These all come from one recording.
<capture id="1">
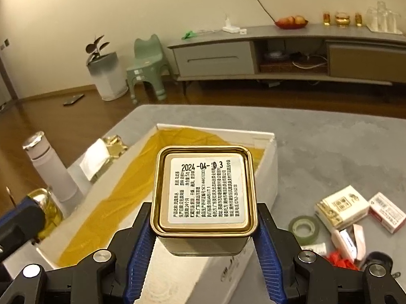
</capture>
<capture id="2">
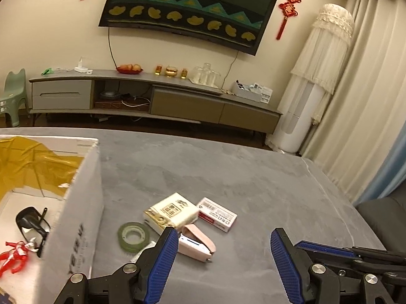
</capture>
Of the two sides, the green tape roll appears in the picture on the left.
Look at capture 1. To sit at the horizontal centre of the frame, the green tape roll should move left.
